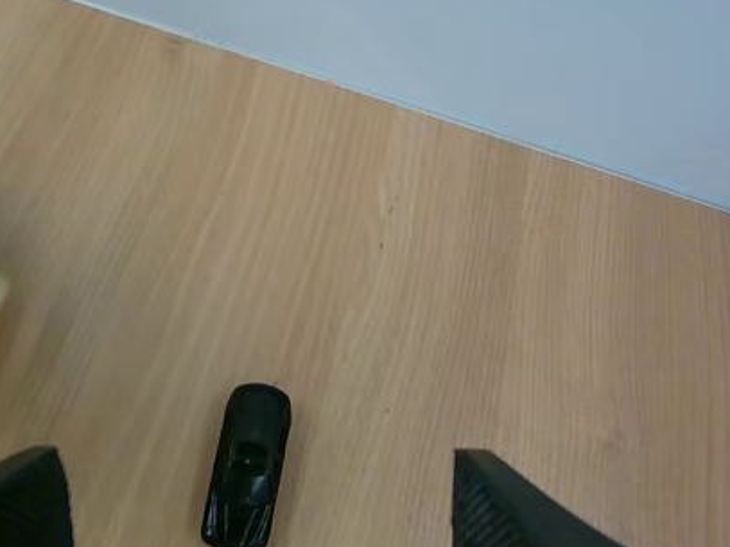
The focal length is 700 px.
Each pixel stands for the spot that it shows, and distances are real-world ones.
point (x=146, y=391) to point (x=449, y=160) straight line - 8.2 inches
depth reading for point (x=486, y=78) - 15.1 inches
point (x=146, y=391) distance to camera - 11.9 inches
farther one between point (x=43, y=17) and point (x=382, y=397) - Point (x=43, y=17)
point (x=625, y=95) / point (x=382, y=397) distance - 8.0 inches
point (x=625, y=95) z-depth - 14.7 inches
